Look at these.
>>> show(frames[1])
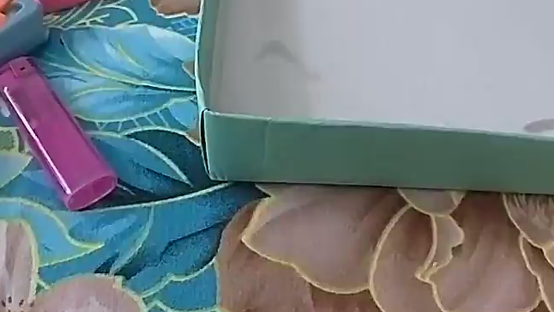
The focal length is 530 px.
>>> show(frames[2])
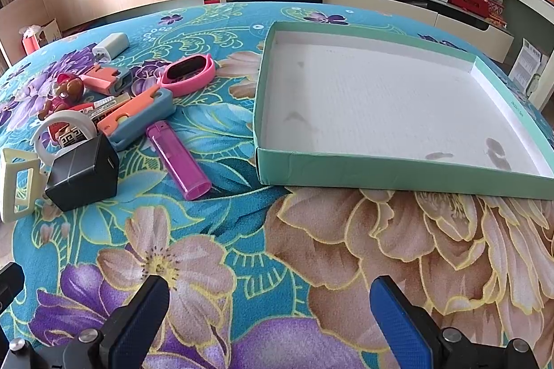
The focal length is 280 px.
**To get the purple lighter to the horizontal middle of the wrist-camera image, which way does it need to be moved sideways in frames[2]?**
Right.

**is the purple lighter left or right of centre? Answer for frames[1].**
Left.

